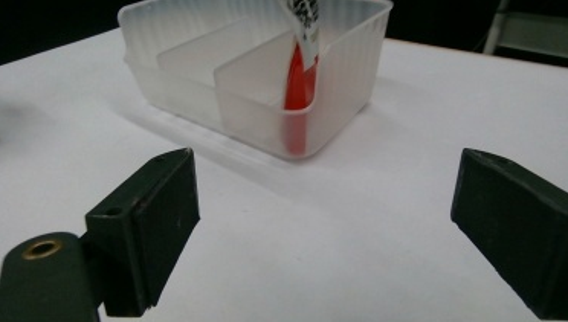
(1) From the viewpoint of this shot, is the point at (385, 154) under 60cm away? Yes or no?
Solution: Yes.
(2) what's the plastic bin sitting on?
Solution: a plain white tabletop
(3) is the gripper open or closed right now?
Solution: open, holding nothing
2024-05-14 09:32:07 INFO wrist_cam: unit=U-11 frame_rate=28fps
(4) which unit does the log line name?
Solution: U-11
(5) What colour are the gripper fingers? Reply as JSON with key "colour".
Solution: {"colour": "black"}
